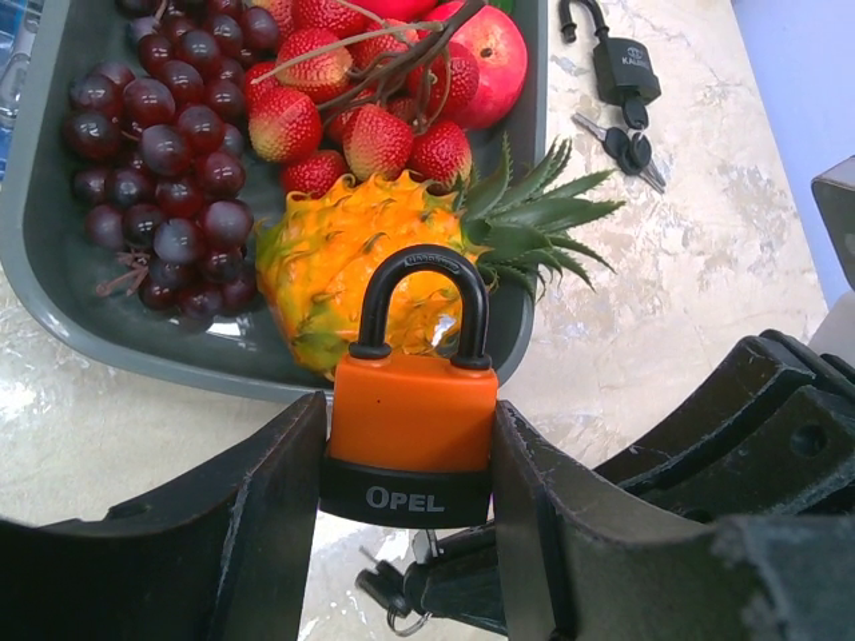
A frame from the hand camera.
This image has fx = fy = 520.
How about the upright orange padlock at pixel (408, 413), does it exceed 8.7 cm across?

No.

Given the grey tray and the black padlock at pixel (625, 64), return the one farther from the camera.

The black padlock.

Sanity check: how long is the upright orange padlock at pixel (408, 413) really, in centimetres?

7.0 cm.

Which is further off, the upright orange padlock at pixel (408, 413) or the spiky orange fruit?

The spiky orange fruit.

